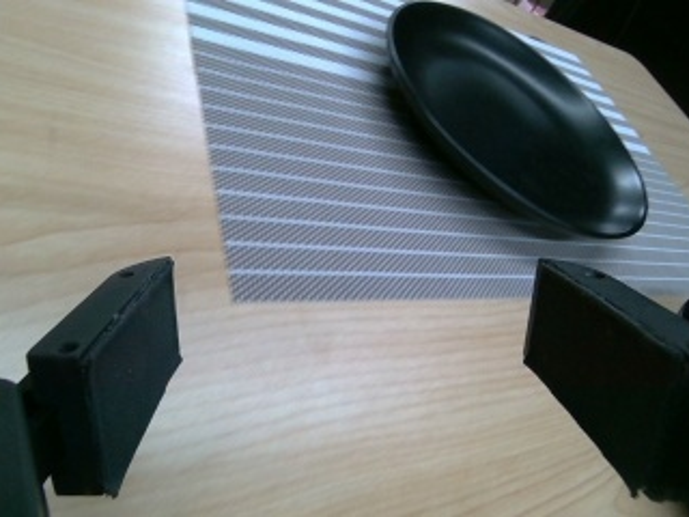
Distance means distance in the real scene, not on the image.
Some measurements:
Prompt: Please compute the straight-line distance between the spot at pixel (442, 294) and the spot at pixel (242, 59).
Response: 16.1 centimetres

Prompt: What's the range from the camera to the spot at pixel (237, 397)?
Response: 15.1 centimetres

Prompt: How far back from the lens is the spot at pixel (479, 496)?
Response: 17.6 centimetres

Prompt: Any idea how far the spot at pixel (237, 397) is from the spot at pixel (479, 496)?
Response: 9.8 centimetres

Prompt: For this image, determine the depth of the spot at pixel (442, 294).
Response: 22.4 centimetres

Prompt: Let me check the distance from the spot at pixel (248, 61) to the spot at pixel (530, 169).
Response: 19.8 centimetres

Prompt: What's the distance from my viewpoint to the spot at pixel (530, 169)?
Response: 32.4 centimetres

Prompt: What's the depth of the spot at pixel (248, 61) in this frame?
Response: 24.8 centimetres

